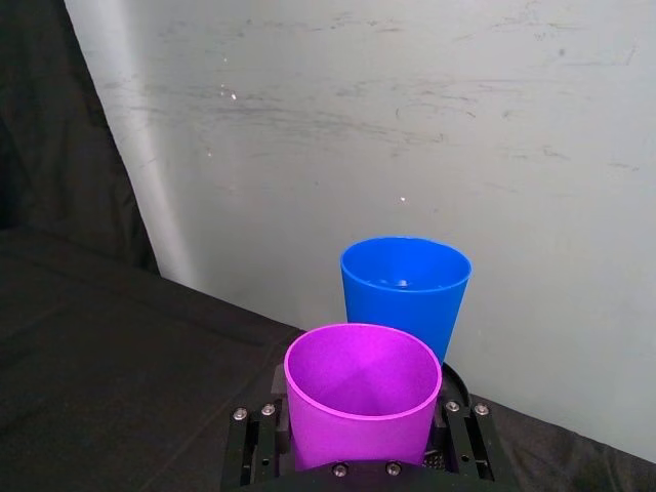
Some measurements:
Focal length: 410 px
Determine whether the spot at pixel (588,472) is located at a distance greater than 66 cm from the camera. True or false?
false

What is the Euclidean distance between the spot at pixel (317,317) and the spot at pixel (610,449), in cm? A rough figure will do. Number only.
60

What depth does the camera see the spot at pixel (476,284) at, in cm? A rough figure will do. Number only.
62

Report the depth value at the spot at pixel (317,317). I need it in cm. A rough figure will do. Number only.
85

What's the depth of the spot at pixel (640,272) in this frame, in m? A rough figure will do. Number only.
0.49

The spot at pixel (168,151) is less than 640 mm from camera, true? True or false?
false

